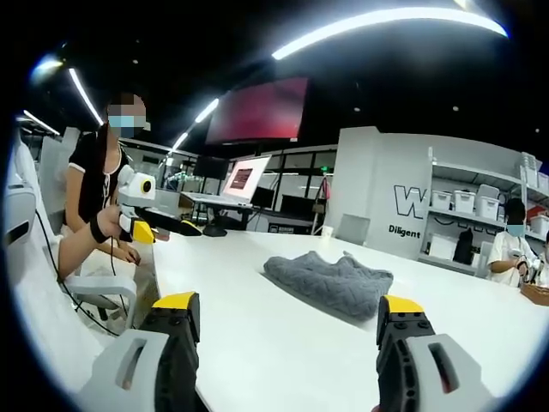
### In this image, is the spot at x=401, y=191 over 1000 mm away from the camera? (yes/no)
Yes

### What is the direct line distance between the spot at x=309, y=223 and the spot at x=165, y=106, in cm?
About 424.4 cm

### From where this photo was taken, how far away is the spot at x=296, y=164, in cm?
About 451.3 cm

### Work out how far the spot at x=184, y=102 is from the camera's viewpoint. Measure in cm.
About 295.1 cm

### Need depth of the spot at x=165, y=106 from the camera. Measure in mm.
About 3050 mm

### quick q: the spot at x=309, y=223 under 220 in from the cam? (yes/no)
Yes

